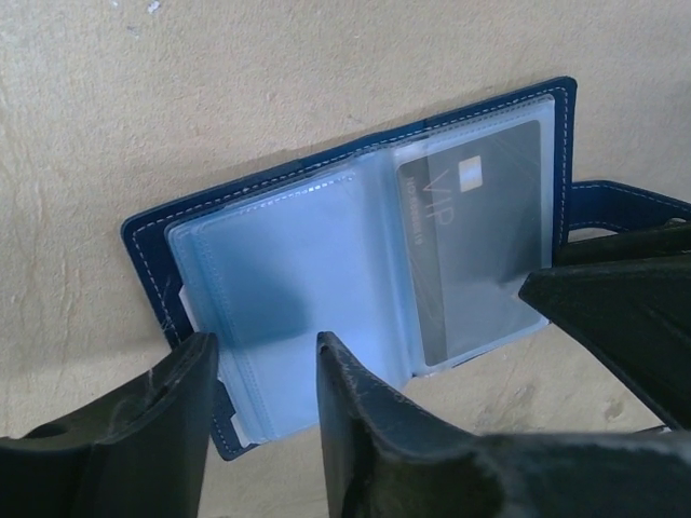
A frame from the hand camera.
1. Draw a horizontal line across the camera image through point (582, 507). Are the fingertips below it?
No.
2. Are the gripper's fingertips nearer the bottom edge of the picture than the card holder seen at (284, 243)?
Yes.
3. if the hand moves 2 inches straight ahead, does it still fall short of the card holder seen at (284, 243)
No.
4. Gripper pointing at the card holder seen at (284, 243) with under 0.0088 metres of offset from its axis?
No.
